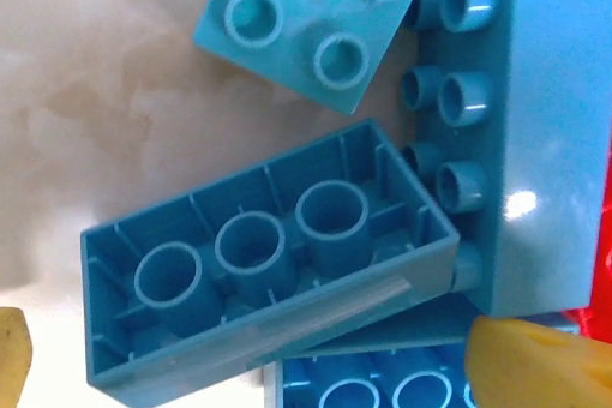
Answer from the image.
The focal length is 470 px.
- Would the blue brick at (x=521, y=22) need to be nudged right or left to be horizontally centred in the image?
- left
- Quick question: up or down in the image to get the gripper away from the blue brick at (x=521, y=22)?
- down
